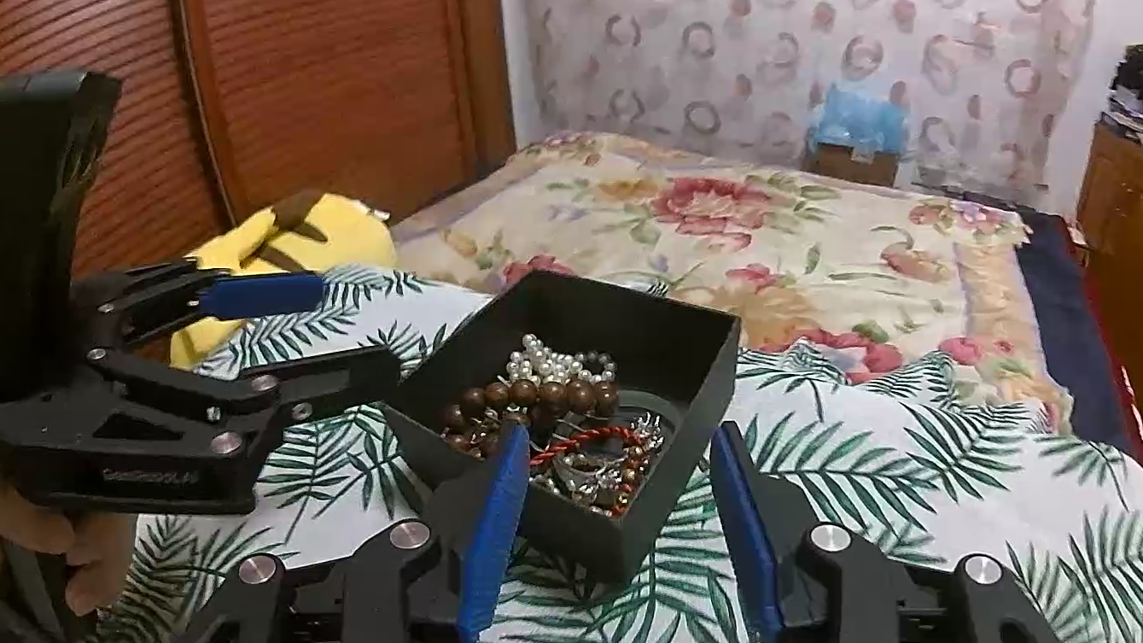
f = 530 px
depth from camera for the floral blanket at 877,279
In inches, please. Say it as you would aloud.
Thirty-five inches
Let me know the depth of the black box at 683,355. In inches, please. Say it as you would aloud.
Eleven inches
